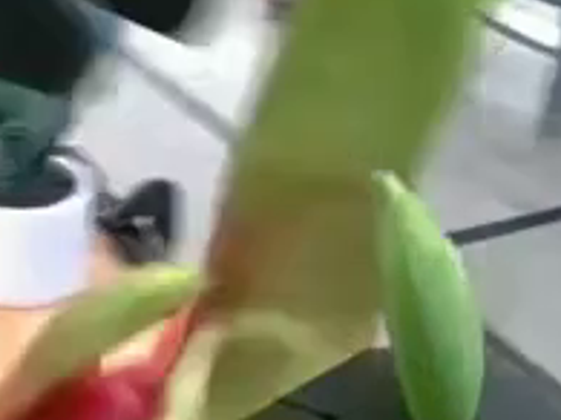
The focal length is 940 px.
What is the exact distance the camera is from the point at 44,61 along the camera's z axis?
0.411 ft

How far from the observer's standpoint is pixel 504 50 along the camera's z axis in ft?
14.836

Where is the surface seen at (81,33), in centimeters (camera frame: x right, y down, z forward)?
(-2.6, -2.3, 12.4)

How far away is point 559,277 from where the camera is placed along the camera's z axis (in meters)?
2.547

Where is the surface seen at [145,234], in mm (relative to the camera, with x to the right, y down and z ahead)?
(-103, 19, 716)

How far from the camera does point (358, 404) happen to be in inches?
3.27

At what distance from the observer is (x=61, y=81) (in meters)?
0.128

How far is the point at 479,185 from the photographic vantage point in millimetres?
3064

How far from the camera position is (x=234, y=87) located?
3691 mm

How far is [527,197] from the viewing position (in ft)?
9.887

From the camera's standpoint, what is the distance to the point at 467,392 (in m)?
0.084

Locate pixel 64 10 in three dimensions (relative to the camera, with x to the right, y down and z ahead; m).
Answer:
(-0.028, -0.026, 0.122)
